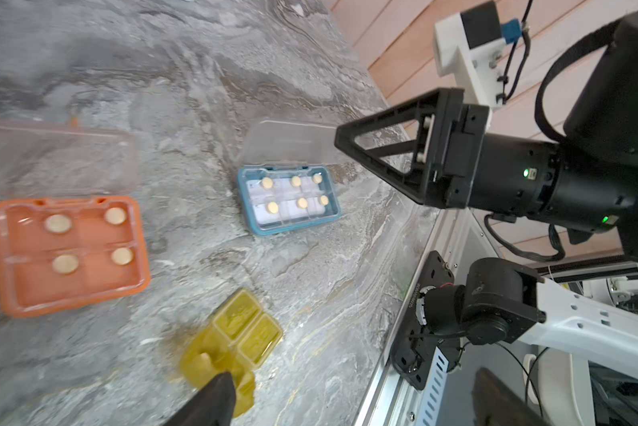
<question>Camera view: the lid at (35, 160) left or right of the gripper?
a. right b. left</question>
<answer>b. left</answer>
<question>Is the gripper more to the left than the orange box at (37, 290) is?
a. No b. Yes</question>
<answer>a. No</answer>
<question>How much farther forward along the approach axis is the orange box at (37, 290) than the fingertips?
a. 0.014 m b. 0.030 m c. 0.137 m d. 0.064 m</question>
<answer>d. 0.064 m</answer>
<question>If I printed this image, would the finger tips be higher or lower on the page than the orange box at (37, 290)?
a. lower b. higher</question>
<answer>a. lower</answer>
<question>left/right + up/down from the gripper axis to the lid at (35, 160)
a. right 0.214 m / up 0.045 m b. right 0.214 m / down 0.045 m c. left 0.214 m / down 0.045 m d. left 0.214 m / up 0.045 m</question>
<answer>d. left 0.214 m / up 0.045 m</answer>
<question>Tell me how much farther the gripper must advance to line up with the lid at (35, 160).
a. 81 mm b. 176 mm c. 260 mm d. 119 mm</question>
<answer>d. 119 mm</answer>
